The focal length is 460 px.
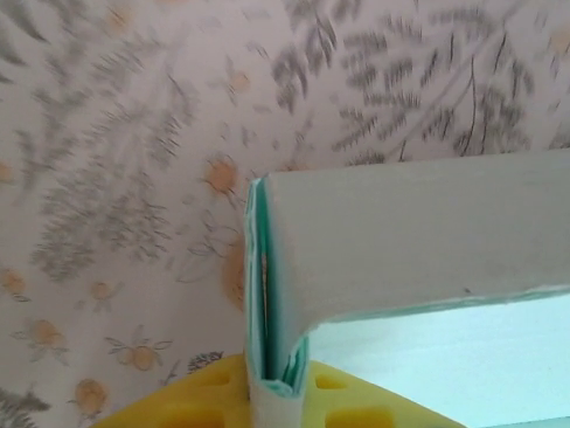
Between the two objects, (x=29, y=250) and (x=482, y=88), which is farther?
(x=29, y=250)

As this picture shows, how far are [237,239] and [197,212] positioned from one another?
25 mm

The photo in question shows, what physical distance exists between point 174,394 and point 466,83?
196mm

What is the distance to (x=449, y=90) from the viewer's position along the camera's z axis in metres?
0.216

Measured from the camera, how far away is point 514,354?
127 millimetres

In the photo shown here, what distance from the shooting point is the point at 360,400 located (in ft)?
0.237

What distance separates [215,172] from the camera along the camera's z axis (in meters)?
0.232

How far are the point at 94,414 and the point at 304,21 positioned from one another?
23.4 centimetres

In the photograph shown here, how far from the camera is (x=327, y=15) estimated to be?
0.224 metres

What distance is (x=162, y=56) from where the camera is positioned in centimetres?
23.6

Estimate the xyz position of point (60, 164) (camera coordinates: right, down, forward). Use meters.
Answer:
(-0.124, -0.027, 0.244)

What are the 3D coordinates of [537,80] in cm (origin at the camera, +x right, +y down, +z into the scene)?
(11.5, -6.1, 21.0)

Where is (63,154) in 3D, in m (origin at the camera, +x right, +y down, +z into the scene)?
(-0.122, -0.032, 0.244)

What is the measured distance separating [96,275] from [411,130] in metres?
0.179

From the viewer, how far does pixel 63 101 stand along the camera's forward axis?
24.4 cm

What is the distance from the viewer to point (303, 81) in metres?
0.226

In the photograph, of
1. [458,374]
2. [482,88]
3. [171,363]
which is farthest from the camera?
[171,363]

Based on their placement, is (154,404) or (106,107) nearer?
(154,404)

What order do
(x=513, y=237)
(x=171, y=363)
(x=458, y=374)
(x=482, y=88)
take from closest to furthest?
(x=513, y=237) → (x=458, y=374) → (x=482, y=88) → (x=171, y=363)

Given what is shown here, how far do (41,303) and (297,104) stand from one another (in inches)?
6.93

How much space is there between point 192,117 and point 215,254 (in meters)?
0.071

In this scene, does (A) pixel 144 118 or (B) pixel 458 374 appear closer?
(B) pixel 458 374

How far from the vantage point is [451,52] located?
0.216m
